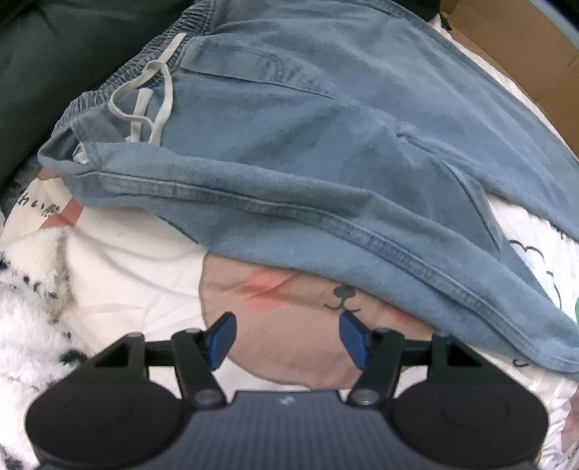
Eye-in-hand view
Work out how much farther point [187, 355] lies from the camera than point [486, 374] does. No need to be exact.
2 cm
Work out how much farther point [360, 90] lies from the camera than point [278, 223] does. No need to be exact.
3 cm
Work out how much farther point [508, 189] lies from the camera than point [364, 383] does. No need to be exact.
15 cm
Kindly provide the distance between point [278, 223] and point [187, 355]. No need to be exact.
12 cm
